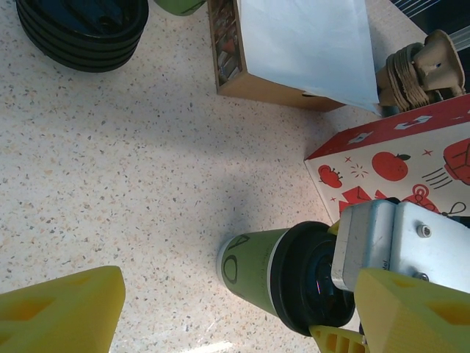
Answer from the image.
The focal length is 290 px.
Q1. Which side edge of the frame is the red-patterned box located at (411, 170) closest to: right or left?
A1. right

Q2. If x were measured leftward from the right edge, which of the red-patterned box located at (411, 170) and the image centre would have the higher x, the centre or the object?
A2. the centre

